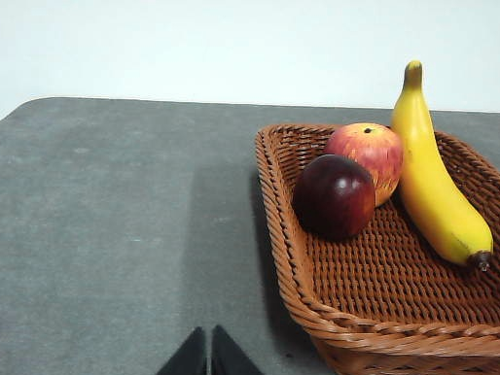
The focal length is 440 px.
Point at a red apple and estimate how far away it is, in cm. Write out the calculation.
Position in the image: (368, 156)
Edge pixels: (344, 125), (397, 182)
Span in pixels = √((397 − 344)² + (182 − 125)²) = 78 px
Physical span ≈ 6.8 cm
Depth = focal length × physical span / span in pixels = 440 × 6.8 / 78 = 38.4 cm
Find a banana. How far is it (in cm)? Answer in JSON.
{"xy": [436, 179], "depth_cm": 36.5}
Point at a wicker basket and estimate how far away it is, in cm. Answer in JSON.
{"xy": [334, 322], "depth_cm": 21.1}
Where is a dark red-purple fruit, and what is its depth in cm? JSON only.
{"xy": [336, 197], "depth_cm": 33.0}
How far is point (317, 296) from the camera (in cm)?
30.0
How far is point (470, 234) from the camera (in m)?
0.31
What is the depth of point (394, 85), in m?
0.69
